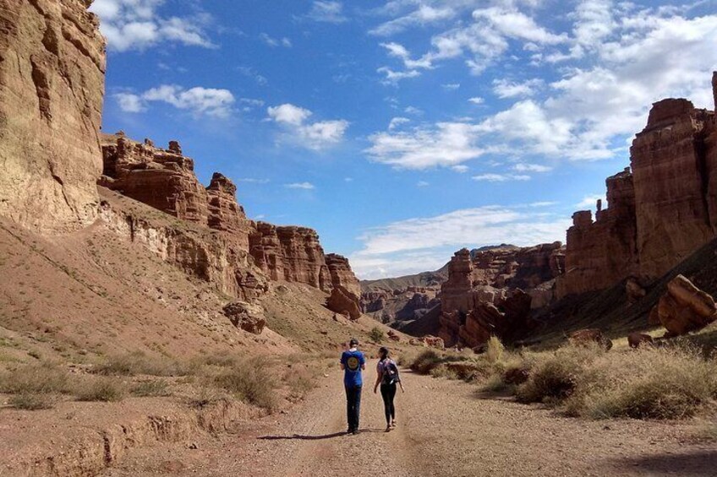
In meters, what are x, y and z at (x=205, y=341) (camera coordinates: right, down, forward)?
(-9.94, 6.68, 33.38)

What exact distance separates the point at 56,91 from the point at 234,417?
1107 inches

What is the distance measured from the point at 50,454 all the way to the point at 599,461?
7.10 m

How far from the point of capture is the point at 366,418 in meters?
12.6

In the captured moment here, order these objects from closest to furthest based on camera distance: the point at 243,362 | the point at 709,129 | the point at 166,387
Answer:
the point at 166,387
the point at 243,362
the point at 709,129

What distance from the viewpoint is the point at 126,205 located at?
139ft

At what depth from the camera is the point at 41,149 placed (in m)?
29.2

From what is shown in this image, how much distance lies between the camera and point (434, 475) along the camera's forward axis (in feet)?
22.7

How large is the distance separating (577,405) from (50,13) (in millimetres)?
35682

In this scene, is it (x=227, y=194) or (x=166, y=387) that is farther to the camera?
(x=227, y=194)

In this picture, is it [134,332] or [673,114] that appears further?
[673,114]

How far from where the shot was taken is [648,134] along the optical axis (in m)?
50.5

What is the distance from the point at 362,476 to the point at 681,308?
1788 cm

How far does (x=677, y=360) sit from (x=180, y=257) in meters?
39.9

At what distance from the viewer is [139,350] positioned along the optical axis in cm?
2373

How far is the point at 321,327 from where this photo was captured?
213 ft

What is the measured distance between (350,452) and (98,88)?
36.5 metres

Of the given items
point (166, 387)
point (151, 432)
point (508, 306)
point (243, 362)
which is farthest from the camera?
point (508, 306)

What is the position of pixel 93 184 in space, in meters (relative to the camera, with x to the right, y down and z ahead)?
(-17.80, -3.63, 34.59)

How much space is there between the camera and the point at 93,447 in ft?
23.7

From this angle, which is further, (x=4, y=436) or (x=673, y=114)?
(x=673, y=114)

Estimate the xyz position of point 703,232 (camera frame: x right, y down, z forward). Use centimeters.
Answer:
(2986, -51, 4466)

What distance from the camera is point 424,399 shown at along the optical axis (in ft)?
52.5
